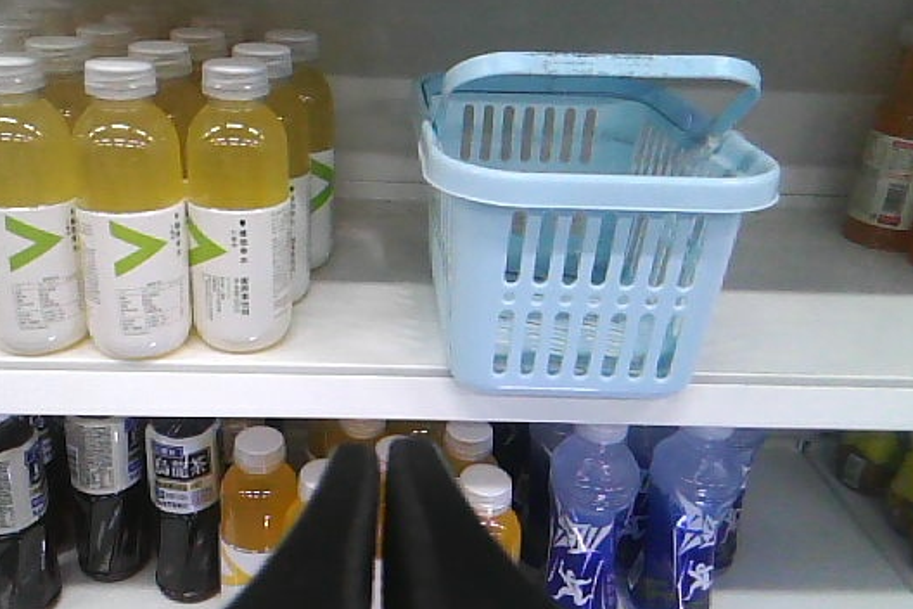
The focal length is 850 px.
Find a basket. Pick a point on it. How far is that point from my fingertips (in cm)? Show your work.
Where the fingertips would meet: pixel (383, 501), depth: about 12.0 cm
Basket: pixel (590, 196), depth: about 44.2 cm
Ahead = object depth - fingertip depth = 44.2 - 12.0 = 32.2 cm
Right of the fingertips: about 10.8 cm
Down from the fingertips: about -7.8 cm
Total distance = sqrt(ahead^2 + right^2 + down^2) = sqrt(32.2^2 + 10.8^2 + (-7.8)^2) = 34.8 cm
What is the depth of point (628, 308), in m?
0.491
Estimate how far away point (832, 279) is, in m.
0.719
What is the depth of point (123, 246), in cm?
50.6
